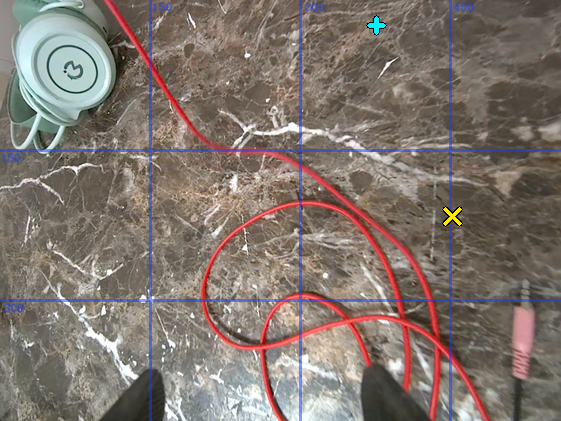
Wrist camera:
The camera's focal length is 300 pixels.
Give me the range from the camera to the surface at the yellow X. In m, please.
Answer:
~0.197 metres.
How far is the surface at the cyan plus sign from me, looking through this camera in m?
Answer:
~0.242 metres.
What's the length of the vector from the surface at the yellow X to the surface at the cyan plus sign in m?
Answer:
~0.152 metres.
